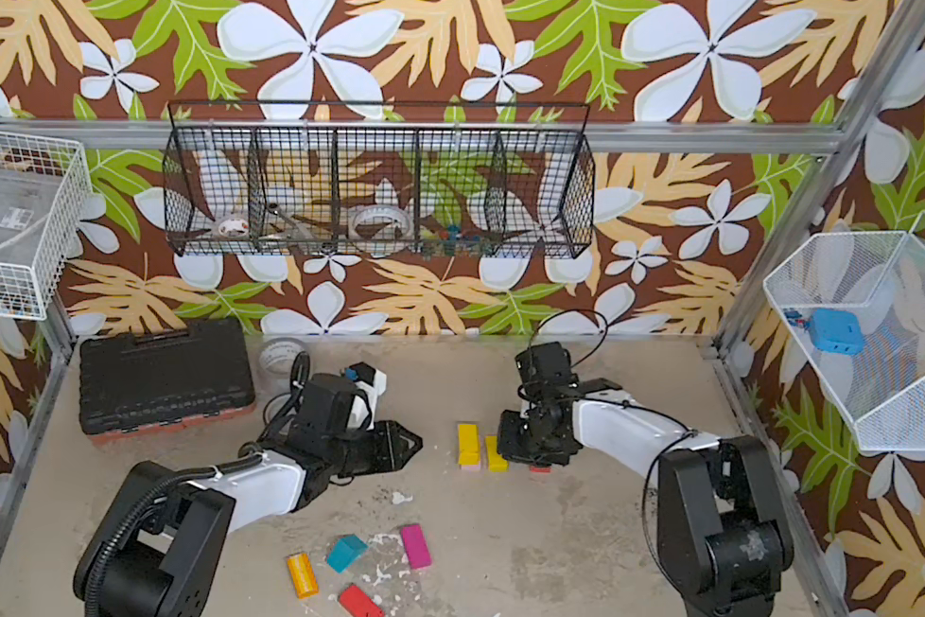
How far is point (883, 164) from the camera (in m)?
0.906
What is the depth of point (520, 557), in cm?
96.8
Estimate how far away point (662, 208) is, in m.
1.065
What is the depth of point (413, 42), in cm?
86.6
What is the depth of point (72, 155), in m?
0.915
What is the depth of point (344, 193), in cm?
100.7
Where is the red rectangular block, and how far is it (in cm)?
(354, 597), 93.1 cm
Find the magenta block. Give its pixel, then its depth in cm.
(411, 535), 97.7 cm
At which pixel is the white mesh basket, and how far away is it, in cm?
(920, 350), 83.0 cm
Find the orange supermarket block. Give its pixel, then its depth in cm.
(302, 570), 94.9 cm
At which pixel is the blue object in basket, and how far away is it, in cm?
(839, 330), 87.6 cm
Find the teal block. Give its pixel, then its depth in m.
(344, 550), 0.948 m
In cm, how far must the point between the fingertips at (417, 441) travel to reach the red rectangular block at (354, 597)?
23.0
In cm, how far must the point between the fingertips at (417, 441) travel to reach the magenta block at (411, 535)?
13.2
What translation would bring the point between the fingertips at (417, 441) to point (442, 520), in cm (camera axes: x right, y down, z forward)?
3.9, 11.7, 3.5
